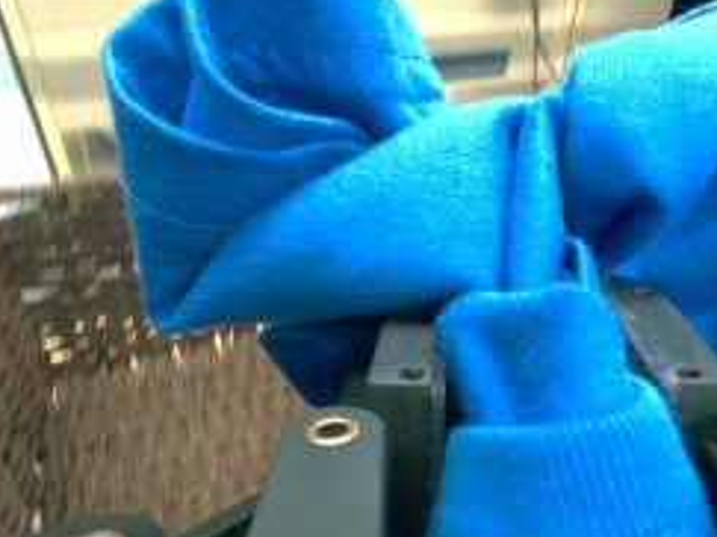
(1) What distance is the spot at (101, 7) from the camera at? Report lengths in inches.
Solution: 48.5 in.
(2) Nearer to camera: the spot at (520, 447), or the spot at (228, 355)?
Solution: The spot at (520, 447).
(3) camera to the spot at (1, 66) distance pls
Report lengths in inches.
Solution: 47.1 in.
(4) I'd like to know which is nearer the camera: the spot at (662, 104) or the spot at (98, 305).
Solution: The spot at (662, 104).
